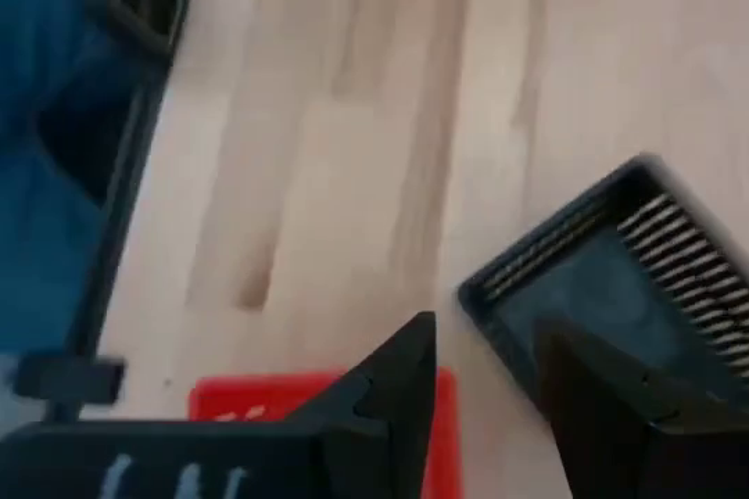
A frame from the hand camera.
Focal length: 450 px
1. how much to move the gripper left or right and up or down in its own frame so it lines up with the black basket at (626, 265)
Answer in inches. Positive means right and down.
[+3.6, +1.5]
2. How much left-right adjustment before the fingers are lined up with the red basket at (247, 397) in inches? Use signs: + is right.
-3.9
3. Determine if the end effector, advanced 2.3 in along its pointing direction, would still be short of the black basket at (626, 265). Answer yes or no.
yes
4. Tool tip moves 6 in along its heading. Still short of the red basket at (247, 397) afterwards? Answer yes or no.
no
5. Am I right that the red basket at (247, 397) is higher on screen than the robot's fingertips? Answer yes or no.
no
